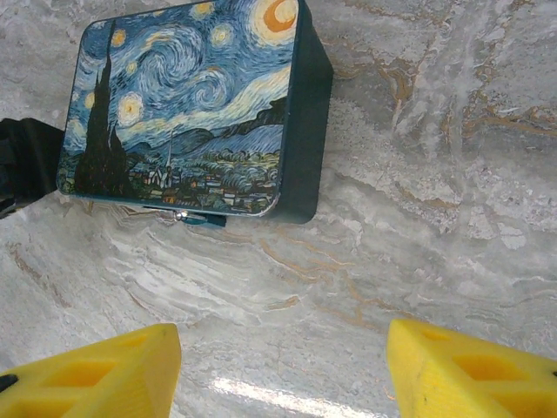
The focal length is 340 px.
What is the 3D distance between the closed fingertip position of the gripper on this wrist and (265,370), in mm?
169

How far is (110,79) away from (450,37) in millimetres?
229

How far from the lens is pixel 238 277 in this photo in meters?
0.259

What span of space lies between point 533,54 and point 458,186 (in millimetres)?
90

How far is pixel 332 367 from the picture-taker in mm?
225

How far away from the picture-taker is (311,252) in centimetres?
24.0

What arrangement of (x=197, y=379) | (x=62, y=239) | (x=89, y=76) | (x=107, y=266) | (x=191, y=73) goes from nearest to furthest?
(x=191, y=73) → (x=89, y=76) → (x=197, y=379) → (x=107, y=266) → (x=62, y=239)

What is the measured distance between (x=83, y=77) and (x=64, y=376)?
23.6 centimetres

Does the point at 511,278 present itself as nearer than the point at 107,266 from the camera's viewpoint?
Yes

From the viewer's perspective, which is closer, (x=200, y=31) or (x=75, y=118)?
(x=200, y=31)

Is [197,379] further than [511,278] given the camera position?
Yes

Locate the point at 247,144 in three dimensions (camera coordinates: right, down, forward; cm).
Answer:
(-1.7, -3.5, 18.3)

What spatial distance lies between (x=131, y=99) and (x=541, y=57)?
25.3 cm

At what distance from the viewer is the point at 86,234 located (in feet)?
1.072

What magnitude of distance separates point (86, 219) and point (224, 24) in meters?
0.236

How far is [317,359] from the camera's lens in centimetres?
22.9

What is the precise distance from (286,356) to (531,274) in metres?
0.159

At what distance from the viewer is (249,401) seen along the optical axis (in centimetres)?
24.4

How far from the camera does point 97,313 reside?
30.9 centimetres

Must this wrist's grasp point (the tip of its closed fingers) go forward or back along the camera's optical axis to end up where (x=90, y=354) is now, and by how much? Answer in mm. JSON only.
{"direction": "back", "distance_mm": 20}

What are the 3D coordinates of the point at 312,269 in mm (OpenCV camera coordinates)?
(23, 42, 238)

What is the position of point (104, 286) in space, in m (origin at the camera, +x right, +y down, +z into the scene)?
(-0.160, 0.071, 0.310)

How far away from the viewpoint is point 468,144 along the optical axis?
21.0 cm

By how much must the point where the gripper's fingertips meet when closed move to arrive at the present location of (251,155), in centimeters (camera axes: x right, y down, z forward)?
(-1.6, -6.4, 8.8)

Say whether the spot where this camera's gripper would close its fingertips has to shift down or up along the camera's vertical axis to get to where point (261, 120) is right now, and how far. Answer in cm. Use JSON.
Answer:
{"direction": "up", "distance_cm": 8.3}

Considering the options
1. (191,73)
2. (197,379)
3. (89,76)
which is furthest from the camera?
(197,379)

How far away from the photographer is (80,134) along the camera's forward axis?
23.6cm
